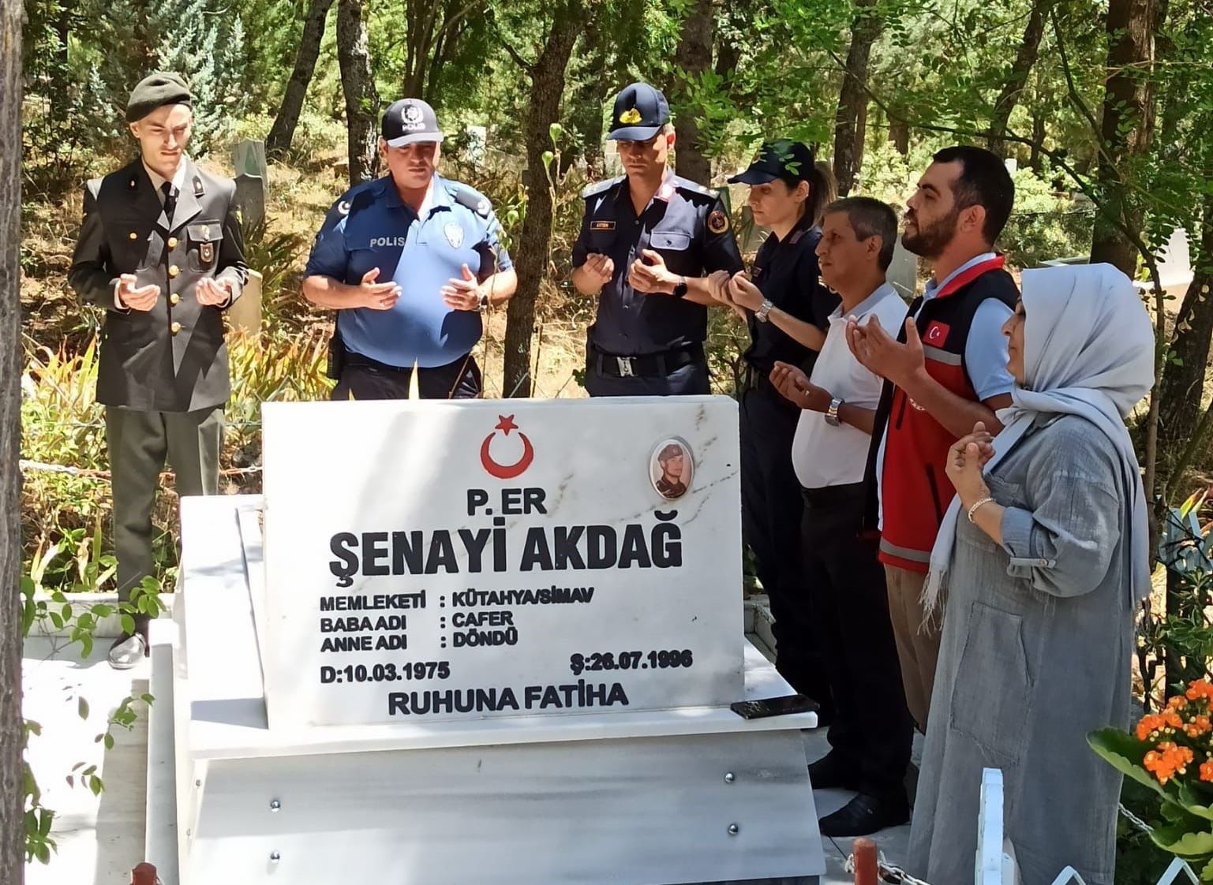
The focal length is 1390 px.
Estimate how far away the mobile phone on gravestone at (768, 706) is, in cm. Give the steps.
Opposite edges: (733, 712), (813, 701)
Actual size: about 19.8 cm
Size in the image = sqrt((813 - 733)^2 + (712 - 701)^2) = 81 px
Depth = focal length * actual size / size in the image = 1390 * 19.8 / 81 = 339.8 cm
